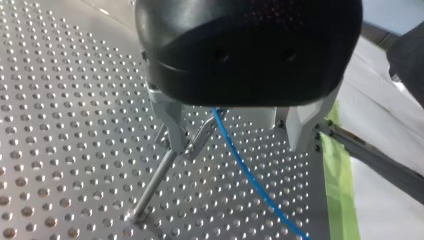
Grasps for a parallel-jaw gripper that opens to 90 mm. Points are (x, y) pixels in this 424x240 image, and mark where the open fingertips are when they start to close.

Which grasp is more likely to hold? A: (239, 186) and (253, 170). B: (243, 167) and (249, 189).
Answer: A

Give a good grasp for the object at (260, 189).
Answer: [[239, 183], [253, 173]]

